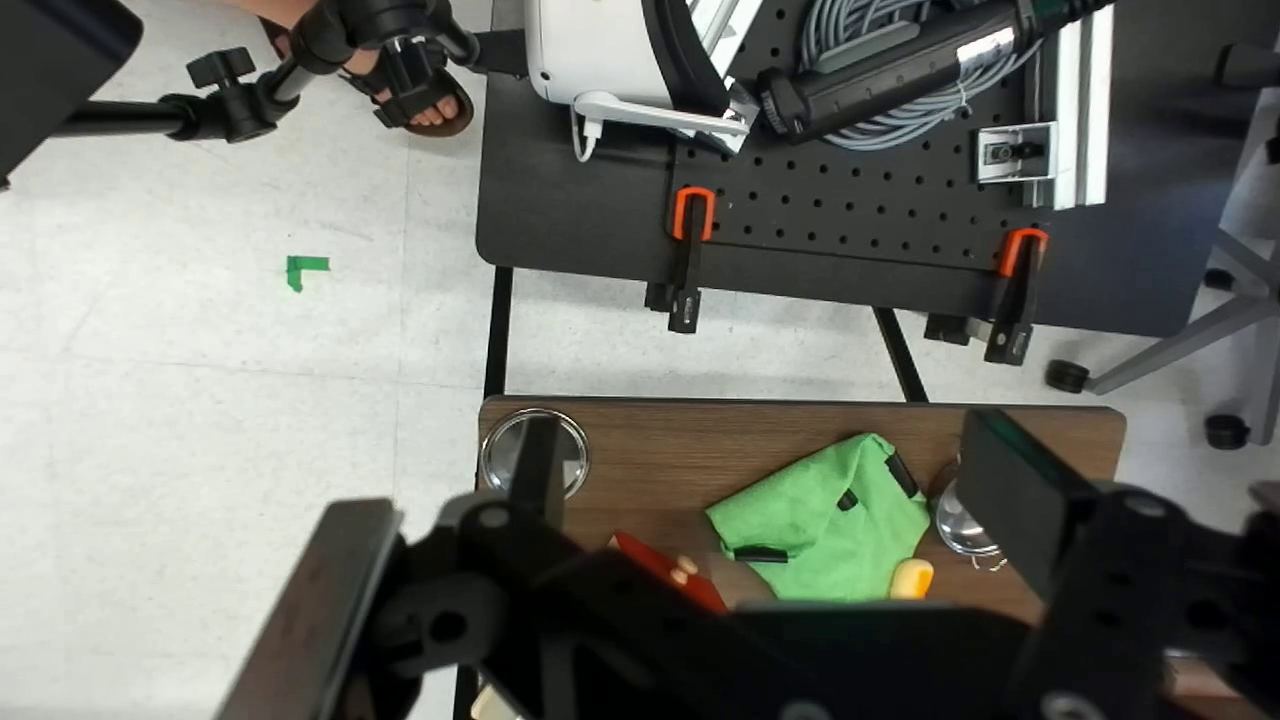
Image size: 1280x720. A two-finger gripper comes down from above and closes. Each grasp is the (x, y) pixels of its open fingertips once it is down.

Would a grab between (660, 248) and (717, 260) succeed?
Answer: Yes

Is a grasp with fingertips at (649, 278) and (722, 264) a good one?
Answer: Yes

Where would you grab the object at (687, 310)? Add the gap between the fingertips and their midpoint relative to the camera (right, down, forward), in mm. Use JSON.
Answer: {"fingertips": [[663, 256], [711, 262]], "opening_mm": 39, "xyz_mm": [37, -82, 583]}

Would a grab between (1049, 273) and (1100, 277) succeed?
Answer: No

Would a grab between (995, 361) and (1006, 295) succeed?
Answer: No

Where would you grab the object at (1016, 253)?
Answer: [[973, 284], [1041, 347]]

